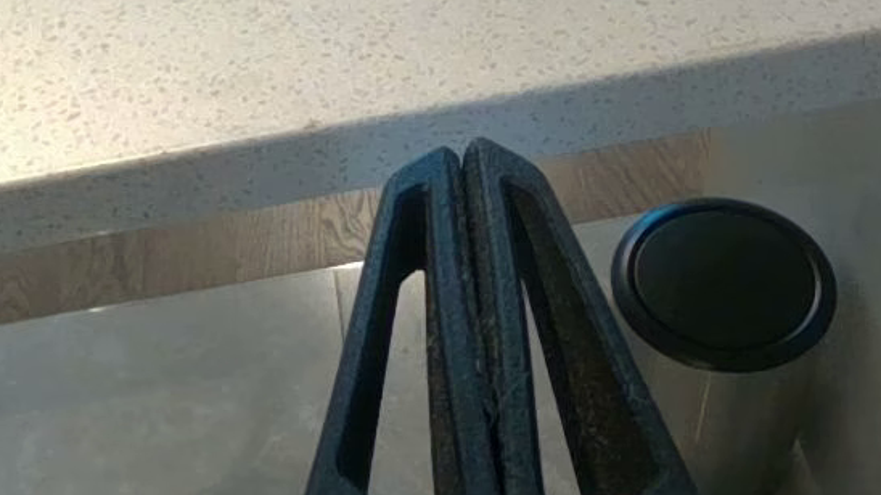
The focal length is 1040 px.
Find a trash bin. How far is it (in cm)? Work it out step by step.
Location: (722, 275)
Edge pixels: (686, 202), (793, 443)
Size in the image = sqrt((793 - 686)^2 + (443 - 202)^2) = 264 px
True size: about 26.4 cm
Distance = focal length * true size / size in the image = 1040 * 26.4 / 264 = 104.0 cm
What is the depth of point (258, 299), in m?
1.379
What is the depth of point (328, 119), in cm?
39.2
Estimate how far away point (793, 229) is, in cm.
99.0
